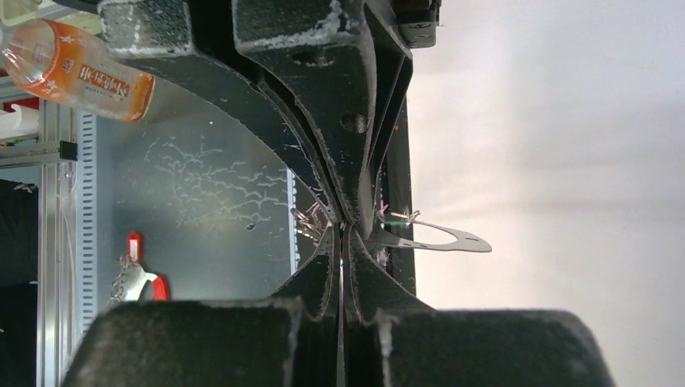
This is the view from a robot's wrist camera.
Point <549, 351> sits 0.030 meters from the camera.
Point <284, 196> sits 0.474 meters from the camera.
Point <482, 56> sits 0.425 meters from the camera.
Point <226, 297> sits 0.490 meters from the camera.
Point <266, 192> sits 0.481 meters from the camera.
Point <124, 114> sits 0.497 meters from the camera.
